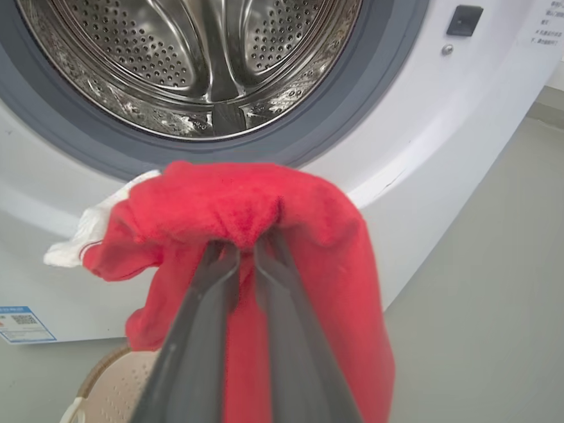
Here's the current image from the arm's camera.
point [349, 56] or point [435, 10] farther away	point [349, 56]
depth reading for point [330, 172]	34.2 cm
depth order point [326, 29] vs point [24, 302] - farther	point [326, 29]
